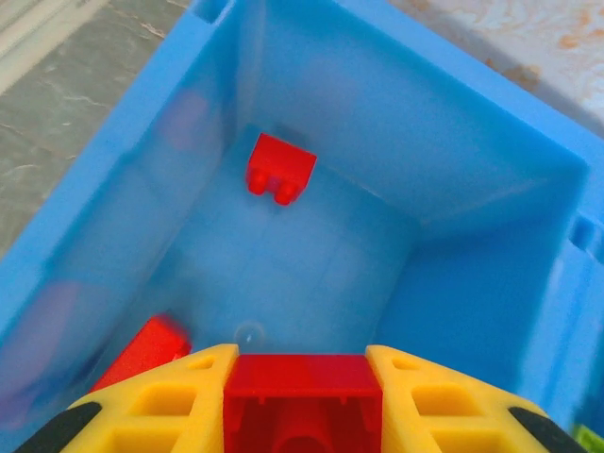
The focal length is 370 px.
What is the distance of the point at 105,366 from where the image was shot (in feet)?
0.60

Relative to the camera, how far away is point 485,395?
67mm

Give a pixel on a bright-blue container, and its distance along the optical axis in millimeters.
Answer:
(472, 217), 183 millimeters

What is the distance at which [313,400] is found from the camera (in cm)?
7.3

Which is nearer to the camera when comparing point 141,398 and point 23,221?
point 141,398

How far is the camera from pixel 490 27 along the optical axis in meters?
0.19

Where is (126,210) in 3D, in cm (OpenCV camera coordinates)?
(-5.6, -0.5, 12.2)

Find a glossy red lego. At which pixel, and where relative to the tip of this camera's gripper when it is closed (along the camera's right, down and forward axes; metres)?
(302,397), offset (0.000, -0.001, -0.021)

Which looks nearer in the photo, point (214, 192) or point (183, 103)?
point (183, 103)

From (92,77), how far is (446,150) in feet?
0.65

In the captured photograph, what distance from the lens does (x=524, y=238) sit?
5.51 inches

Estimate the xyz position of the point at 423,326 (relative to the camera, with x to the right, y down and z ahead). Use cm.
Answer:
(5.9, 4.6, 17.3)

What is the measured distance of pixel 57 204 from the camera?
0.310 ft

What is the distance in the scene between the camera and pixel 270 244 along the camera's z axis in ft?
0.70

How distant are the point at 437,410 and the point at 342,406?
18 mm

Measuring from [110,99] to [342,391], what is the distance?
21.2cm

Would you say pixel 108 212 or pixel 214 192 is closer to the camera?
pixel 108 212

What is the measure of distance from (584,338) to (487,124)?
78 millimetres

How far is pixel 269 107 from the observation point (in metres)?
0.19
